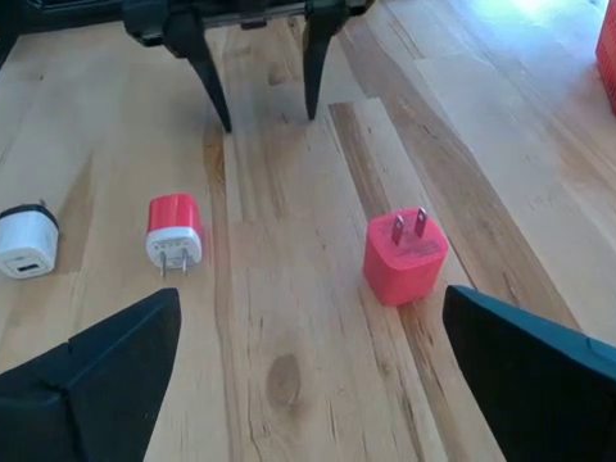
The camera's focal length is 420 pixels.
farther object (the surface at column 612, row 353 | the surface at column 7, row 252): The surface at column 7, row 252.
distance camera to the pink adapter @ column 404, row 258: 20 cm.
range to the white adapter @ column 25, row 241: 23 cm.
